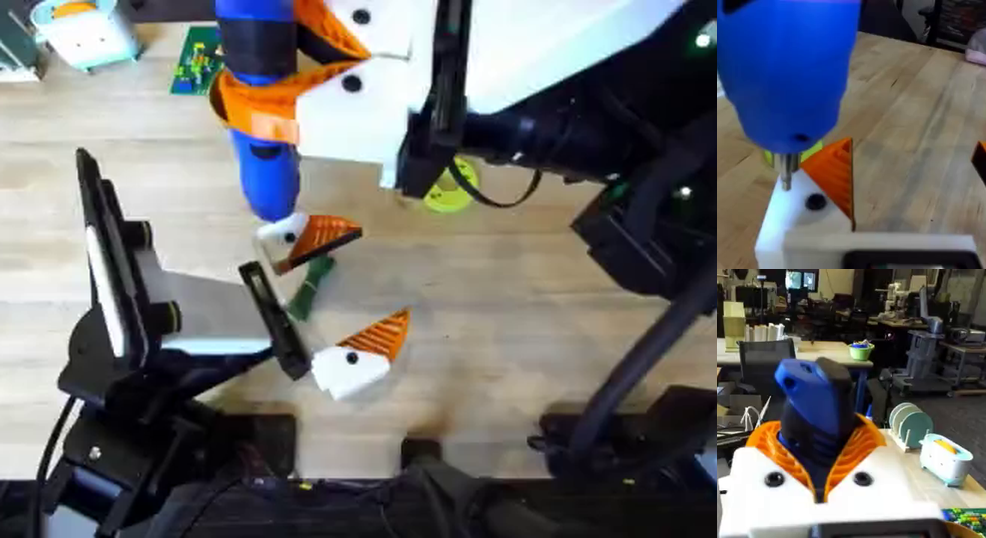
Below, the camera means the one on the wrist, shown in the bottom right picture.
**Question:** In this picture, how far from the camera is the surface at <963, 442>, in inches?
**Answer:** 109.5

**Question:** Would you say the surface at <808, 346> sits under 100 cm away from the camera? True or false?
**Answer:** false

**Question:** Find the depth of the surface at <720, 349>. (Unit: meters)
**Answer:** 2.233

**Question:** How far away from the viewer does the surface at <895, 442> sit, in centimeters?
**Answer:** 98.9

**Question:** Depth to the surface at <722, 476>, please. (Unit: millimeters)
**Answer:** 281

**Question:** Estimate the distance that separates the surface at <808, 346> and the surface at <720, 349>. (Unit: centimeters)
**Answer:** 81.1

